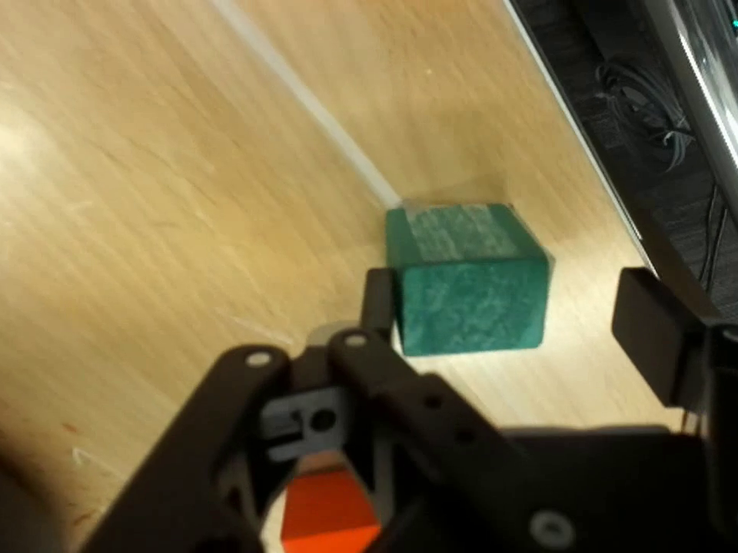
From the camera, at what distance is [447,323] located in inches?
5.79

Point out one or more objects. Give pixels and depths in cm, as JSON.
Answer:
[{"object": "green block", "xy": [470, 308], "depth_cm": 14.5}]

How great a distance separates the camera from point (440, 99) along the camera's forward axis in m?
0.158

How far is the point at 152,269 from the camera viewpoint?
0.180 meters

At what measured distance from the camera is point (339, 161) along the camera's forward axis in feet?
0.543

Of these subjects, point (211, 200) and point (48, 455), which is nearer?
point (211, 200)

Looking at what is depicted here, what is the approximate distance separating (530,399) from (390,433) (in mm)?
127

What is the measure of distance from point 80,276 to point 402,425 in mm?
133

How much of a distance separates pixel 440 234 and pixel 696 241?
46.37 inches

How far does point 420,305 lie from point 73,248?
107mm

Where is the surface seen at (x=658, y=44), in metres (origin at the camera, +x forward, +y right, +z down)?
(0.181, 0.096, -0.077)

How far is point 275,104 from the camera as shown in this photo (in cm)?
15.8

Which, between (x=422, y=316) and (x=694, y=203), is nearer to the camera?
(x=422, y=316)

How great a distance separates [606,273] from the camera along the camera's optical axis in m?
0.183

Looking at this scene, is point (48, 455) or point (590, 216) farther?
point (48, 455)

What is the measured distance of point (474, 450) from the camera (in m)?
0.079

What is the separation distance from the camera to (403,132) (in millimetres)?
162

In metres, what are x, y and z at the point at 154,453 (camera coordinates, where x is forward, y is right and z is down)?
(0.090, -0.033, 0.027)
